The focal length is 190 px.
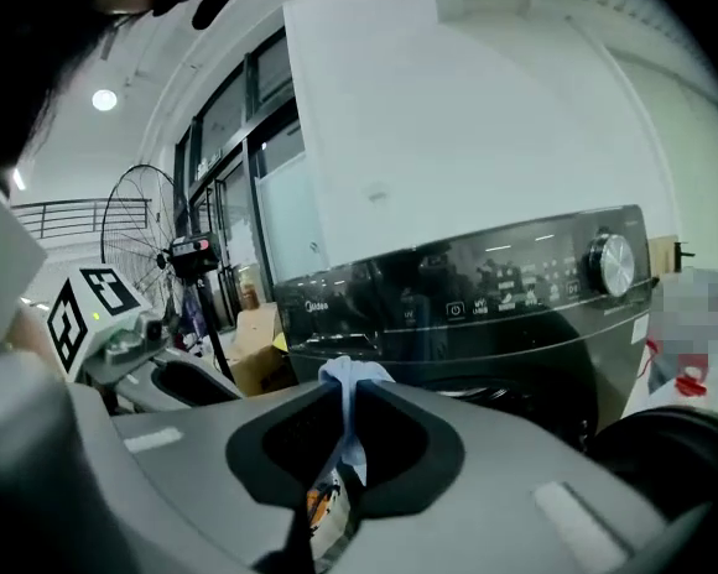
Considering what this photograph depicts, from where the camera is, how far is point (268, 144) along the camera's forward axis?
1694mm

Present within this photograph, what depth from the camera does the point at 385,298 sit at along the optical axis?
0.721ft

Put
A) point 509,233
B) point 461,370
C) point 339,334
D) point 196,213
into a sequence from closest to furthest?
point 509,233 → point 461,370 → point 339,334 → point 196,213

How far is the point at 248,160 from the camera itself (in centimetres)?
163.3

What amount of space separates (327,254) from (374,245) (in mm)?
305

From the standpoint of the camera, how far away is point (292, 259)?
1692 mm

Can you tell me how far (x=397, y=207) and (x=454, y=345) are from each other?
0.876 metres

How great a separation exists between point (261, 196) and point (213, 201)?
41.77 inches

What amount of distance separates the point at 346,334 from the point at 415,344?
0.096m

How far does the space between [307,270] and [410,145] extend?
1.251m

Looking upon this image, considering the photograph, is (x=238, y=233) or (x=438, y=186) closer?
(x=438, y=186)

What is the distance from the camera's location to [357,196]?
99.2cm

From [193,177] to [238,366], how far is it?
11.944 ft

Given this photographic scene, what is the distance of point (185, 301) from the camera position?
2148mm

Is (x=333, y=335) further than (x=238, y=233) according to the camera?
No

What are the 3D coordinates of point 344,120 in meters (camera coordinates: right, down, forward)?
(-0.079, -1.019, 0.922)

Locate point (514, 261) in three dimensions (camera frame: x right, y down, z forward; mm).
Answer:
(157, -26, 158)

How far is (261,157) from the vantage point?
1749mm

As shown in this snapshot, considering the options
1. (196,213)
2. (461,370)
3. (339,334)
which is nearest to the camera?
(461,370)

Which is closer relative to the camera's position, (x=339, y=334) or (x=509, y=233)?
(x=509, y=233)

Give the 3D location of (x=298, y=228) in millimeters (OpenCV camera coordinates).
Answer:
(-541, -534, 1604)

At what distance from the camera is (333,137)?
0.972 meters

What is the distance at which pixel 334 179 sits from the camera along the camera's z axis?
1.024 meters
